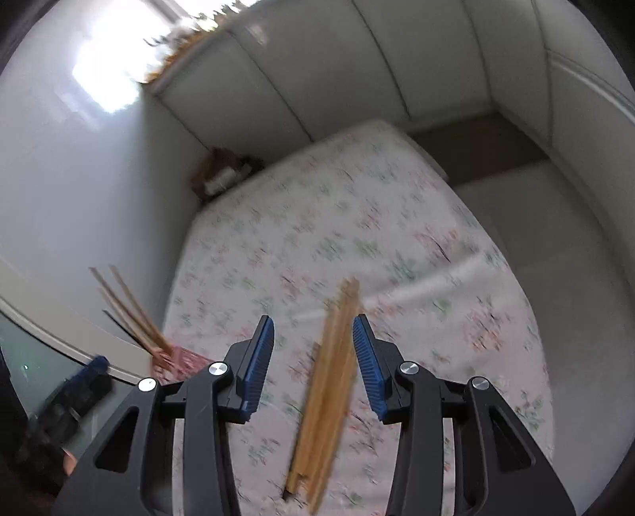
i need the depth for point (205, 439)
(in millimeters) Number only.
43

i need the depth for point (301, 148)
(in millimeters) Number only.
927

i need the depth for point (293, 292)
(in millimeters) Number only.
339

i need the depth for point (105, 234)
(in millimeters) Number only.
467

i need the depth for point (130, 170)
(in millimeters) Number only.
560

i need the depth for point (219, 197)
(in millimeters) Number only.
720

